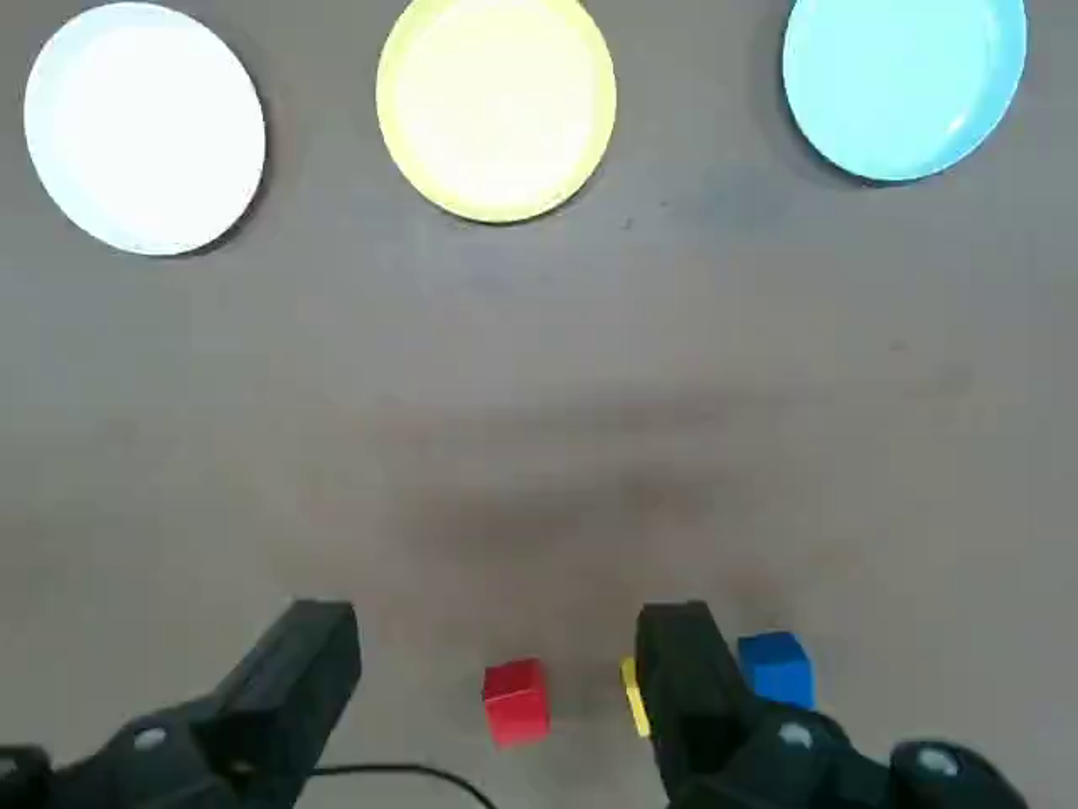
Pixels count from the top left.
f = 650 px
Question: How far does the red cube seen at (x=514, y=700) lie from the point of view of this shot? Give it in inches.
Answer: 21.8 in.

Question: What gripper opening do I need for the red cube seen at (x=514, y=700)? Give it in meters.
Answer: 0.055 m.

